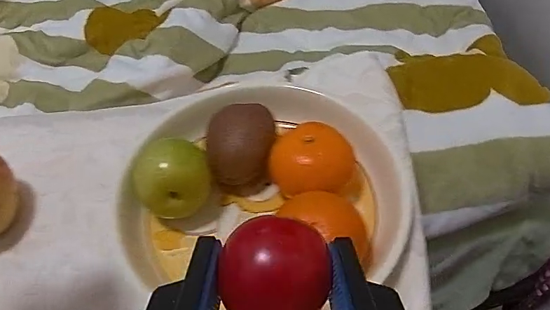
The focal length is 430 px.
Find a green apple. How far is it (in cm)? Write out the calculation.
Pixel: (171, 174)
Opposite edges: (171, 138), (171, 218)
Size in pixels = 218 − 138 = 80 px
Actual size ≈ 5.3 cm
Distance from the camera = focal length × actual size / size in pixels = 430 × 5.3 / 80 = 28.5 cm
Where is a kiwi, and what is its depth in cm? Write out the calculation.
Pixel: (241, 130)
Opposite edges: (240, 104), (240, 185)
Size in pixels = 185 − 104 = 81 px
Actual size ≈ 5.8 cm
Distance from the camera = focal length × actual size / size in pixels = 430 × 5.8 / 81 = 30.8 cm
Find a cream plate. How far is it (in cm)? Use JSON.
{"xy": [291, 105], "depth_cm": 34.1}
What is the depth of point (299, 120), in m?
0.343
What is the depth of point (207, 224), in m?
0.296
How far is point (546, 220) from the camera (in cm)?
53.3
